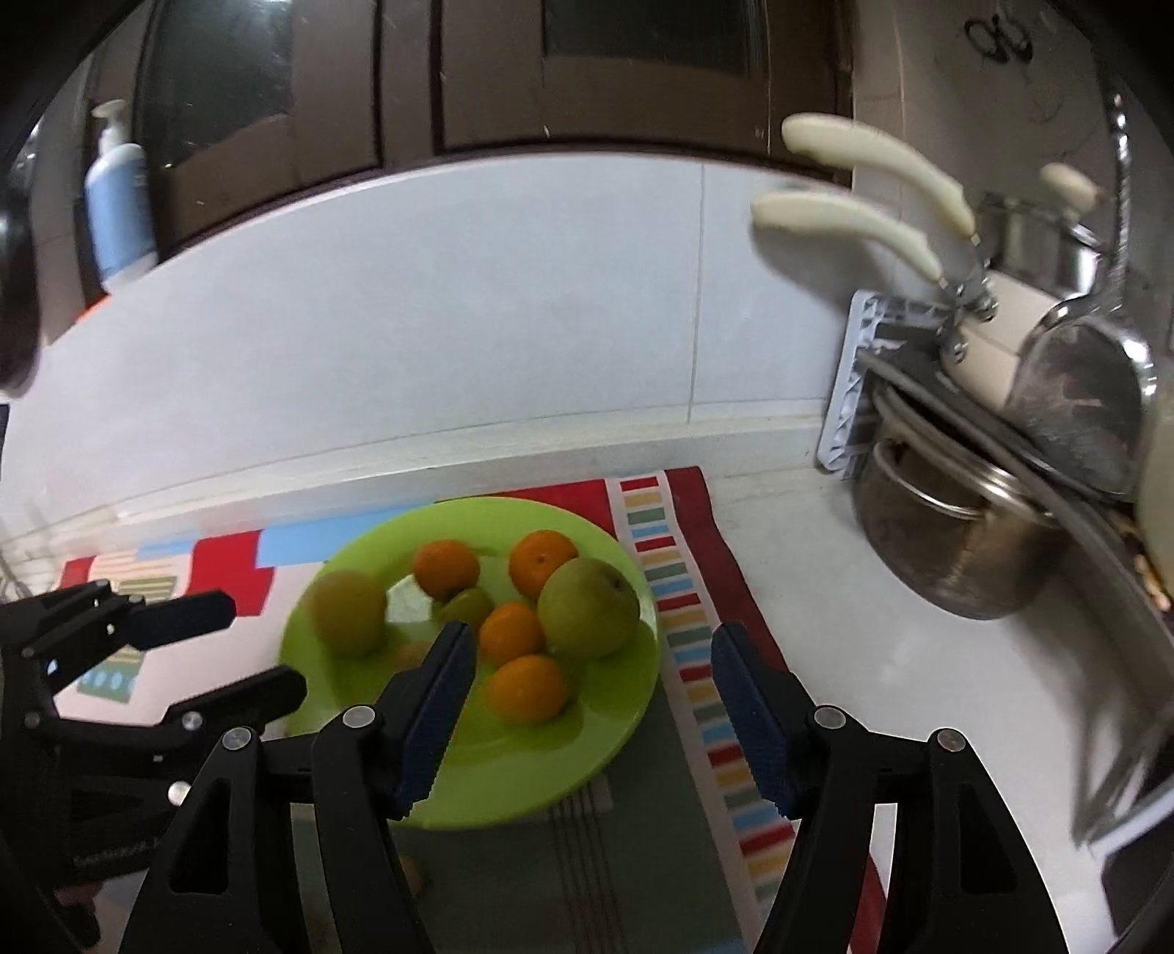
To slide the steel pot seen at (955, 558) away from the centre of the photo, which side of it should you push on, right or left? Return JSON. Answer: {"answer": "left"}
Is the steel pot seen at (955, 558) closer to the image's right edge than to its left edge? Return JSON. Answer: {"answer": "yes"}
